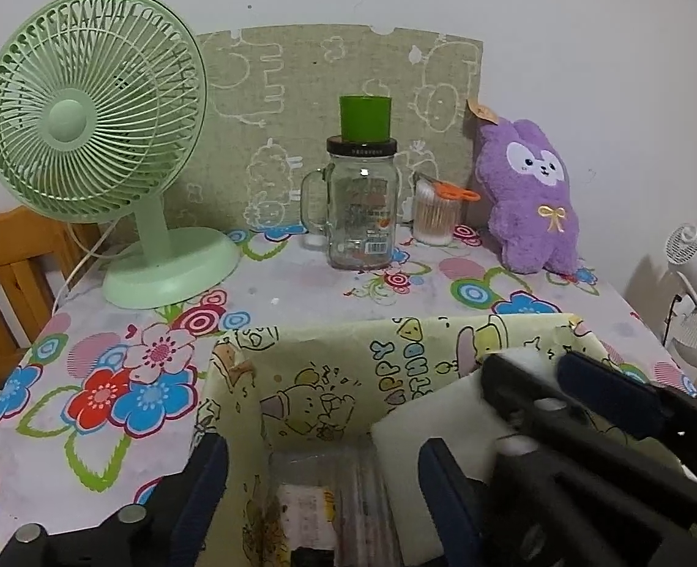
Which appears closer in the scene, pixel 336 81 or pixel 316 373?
pixel 316 373

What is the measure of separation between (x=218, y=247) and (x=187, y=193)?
124 mm

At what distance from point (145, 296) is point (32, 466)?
0.691 feet

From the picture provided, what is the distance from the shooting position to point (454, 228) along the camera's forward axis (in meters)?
0.48

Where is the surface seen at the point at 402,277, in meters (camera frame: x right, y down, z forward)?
(0.058, -0.007, 0.403)

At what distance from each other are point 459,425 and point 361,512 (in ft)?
0.27

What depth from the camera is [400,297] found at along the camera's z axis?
372 mm

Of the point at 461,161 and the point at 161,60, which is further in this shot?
the point at 461,161

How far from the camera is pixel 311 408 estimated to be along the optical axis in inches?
7.22

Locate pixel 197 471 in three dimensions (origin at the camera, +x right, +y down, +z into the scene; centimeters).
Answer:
(-3.9, 4.8, 8.2)

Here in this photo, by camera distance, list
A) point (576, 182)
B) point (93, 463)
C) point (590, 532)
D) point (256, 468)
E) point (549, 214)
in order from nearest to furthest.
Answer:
point (590, 532) < point (256, 468) < point (93, 463) < point (549, 214) < point (576, 182)

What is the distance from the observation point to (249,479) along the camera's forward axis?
14.7 cm

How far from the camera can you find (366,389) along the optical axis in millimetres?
180

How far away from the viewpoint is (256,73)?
416 mm

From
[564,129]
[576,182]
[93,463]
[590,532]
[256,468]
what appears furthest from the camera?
[576,182]

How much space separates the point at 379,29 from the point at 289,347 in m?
0.43

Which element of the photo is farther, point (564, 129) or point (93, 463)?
point (564, 129)

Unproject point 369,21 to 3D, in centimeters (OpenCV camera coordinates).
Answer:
(3.3, -33.8, 39.6)

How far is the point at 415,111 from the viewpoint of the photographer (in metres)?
0.47

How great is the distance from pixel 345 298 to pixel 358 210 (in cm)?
9.1

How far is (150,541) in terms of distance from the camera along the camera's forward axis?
5.8 cm

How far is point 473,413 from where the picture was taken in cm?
13.2

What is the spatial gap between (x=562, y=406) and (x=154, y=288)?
37.3 centimetres
